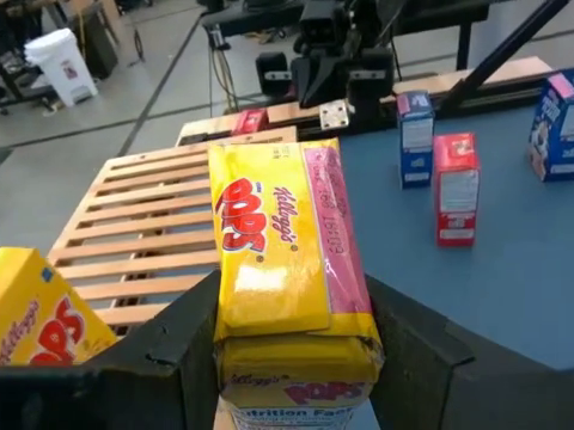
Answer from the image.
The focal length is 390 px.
How far away from the viewer does the spot at pixel (47, 91) sit in centimetres? Just the number.
=> 367.9
Estimate the distance that separates the spot at pixel (443, 299) and the spot at pixel (47, 91). In centimetres, please. Just the number.
=> 434.9
Estimate the camera's range to the spot at pixel (329, 300). In centimetres, please. Just the number.
=> 8.2
Would the spot at pixel (504, 202) be more than 100 cm from the camera in this shot? Answer yes or no.
=> no
For the spot at pixel (152, 146) and the spot at pixel (353, 368), whose distance to the camera is larger?
=> spot at pixel (152, 146)
Tell me the distance between the camera and the spot at pixel (443, 299). In centimetres, please. Just the number.
=> 44.4
